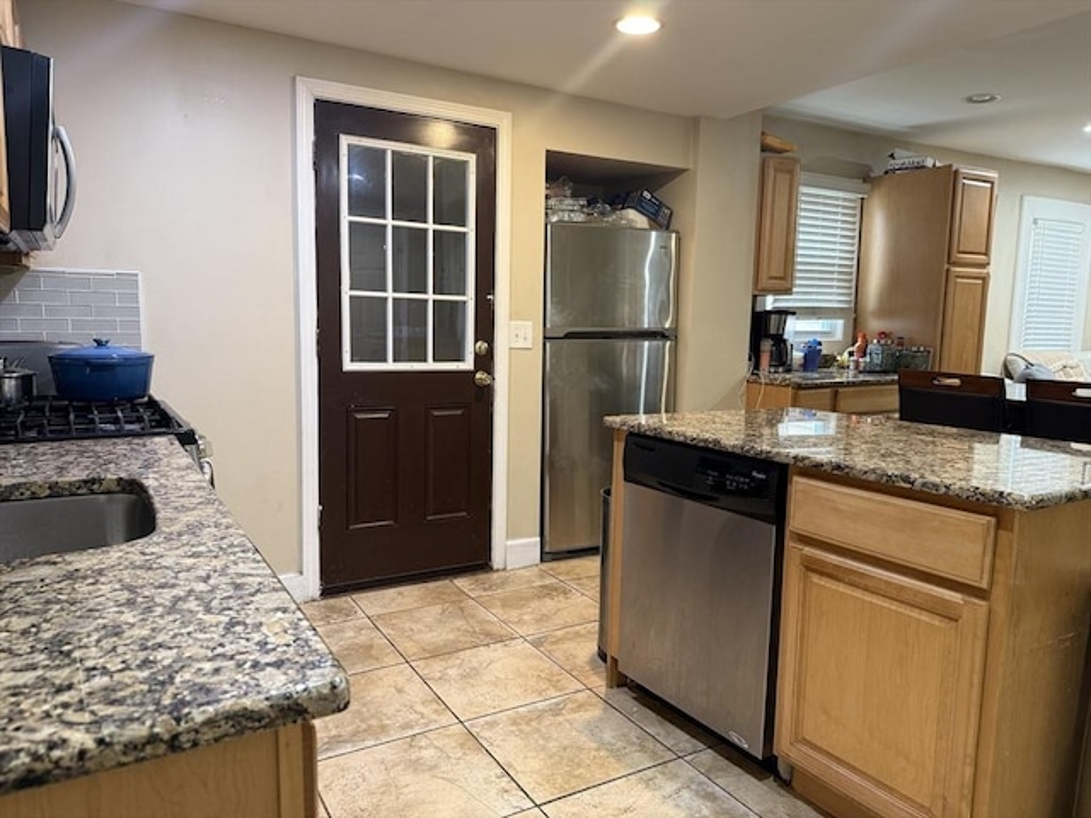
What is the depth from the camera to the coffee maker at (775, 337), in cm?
437.1
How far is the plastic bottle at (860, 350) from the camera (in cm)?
469.9
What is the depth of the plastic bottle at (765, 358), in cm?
432.8
